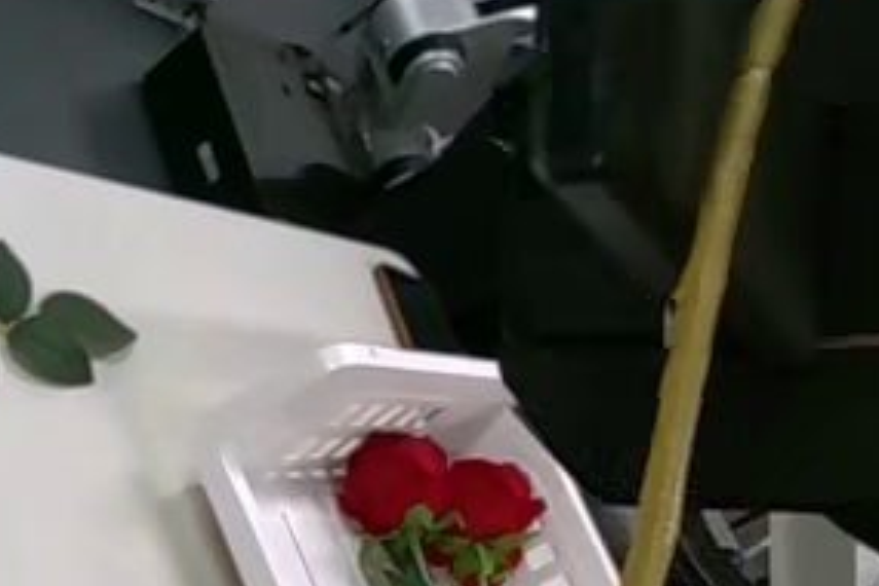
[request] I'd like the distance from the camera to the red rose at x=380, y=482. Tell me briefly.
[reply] The distance from the camera to the red rose at x=380, y=482 is 782 millimetres.
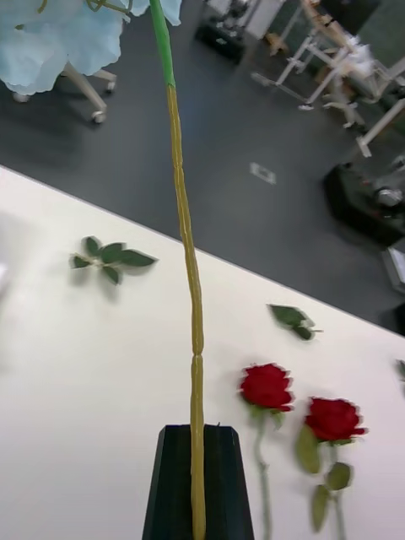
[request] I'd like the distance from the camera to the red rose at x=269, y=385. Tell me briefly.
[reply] The distance from the camera to the red rose at x=269, y=385 is 490 millimetres.
